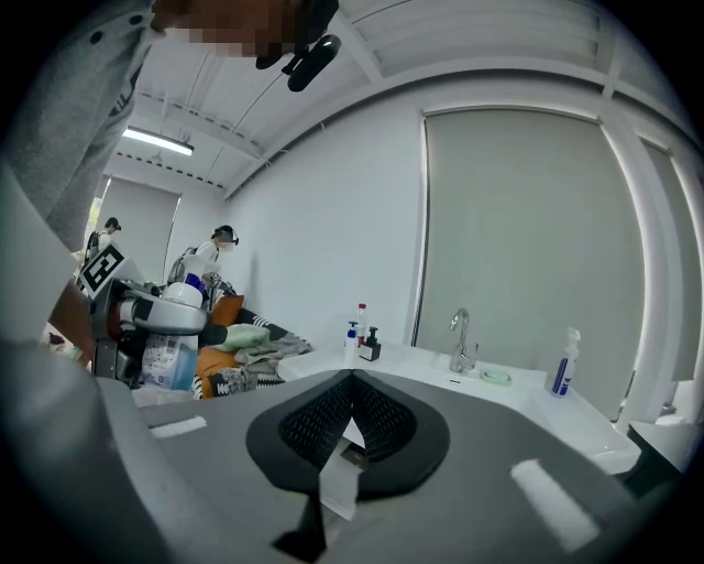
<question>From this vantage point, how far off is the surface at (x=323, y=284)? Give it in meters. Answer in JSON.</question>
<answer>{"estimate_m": 1.077}</answer>
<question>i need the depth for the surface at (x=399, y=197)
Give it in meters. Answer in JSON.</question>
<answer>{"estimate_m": 0.842}</answer>
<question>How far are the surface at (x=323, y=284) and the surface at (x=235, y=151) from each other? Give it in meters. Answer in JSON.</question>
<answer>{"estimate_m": 2.241}</answer>
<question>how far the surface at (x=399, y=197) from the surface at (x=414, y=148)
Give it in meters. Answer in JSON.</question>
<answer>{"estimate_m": 0.362}</answer>
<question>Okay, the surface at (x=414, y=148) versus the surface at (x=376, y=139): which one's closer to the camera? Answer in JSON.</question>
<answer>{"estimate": "surface at (x=414, y=148)"}</answer>
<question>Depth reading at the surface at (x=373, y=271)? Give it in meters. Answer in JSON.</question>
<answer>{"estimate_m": 0.886}</answer>
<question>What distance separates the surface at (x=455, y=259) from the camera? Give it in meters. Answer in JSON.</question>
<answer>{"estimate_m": 0.809}</answer>
